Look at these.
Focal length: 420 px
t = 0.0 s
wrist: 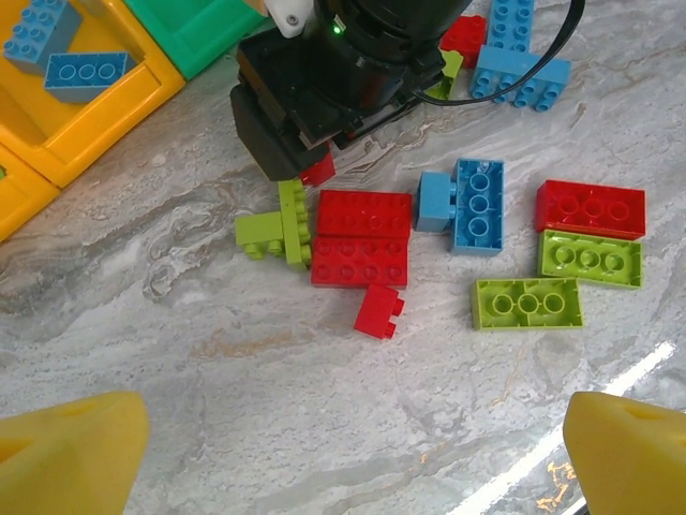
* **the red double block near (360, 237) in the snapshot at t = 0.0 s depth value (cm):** 28.5
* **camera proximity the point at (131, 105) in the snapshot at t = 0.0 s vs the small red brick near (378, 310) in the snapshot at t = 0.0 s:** small red brick near (378, 310) in the snapshot at t = 0.0 s
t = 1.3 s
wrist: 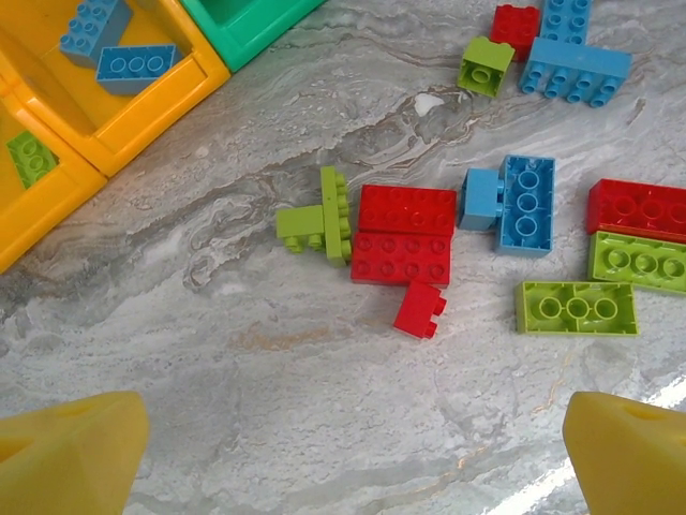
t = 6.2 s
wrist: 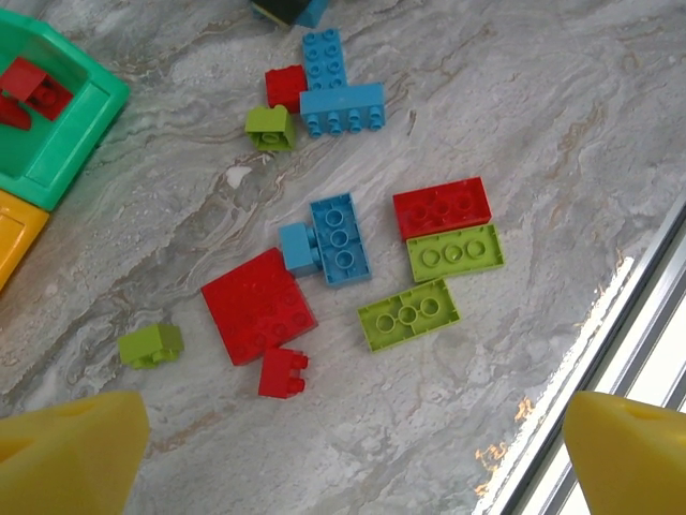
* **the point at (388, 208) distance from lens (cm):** 32.4
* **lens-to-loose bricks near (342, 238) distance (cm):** 30.4
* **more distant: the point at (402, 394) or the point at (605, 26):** point at (605, 26)
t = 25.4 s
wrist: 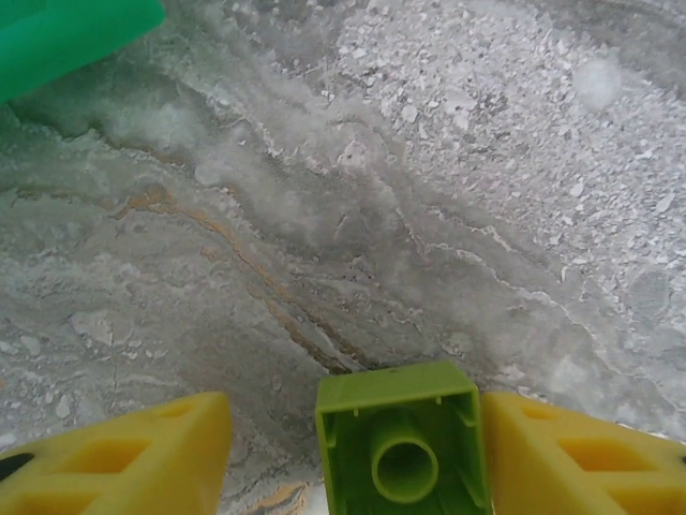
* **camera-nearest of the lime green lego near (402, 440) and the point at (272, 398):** lime green lego near (402, 440)
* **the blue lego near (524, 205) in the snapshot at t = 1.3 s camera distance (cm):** 27.7
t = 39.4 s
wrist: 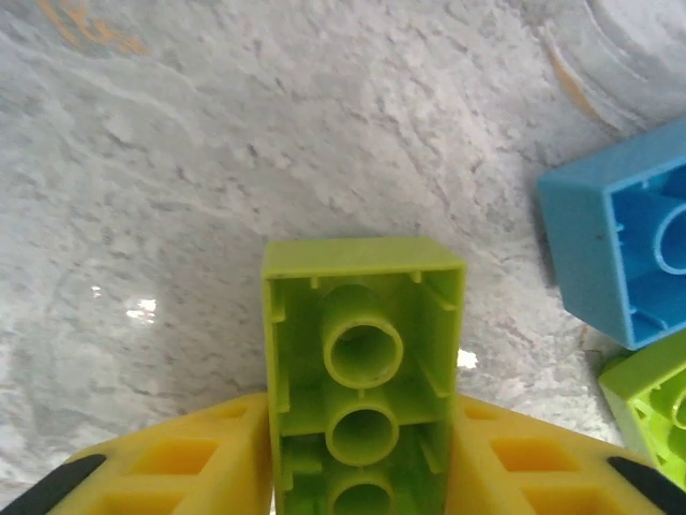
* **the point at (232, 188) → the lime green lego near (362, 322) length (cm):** 3.6
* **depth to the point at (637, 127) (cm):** 8.9
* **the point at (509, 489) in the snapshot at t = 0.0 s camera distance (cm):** 25.9
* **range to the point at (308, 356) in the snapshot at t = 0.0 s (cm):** 28.6
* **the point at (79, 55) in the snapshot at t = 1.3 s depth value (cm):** 34.6
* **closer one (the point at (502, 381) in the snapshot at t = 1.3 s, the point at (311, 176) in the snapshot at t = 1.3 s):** point at (502, 381) in the snapshot at t = 1.3 s
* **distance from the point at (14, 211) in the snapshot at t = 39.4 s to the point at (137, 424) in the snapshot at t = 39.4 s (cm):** 4.9
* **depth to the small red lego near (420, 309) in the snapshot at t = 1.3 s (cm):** 25.3
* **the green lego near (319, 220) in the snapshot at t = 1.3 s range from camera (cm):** 27.4
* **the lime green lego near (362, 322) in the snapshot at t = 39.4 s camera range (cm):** 6.9
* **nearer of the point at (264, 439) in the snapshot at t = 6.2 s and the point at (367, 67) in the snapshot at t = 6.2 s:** point at (264, 439) in the snapshot at t = 6.2 s
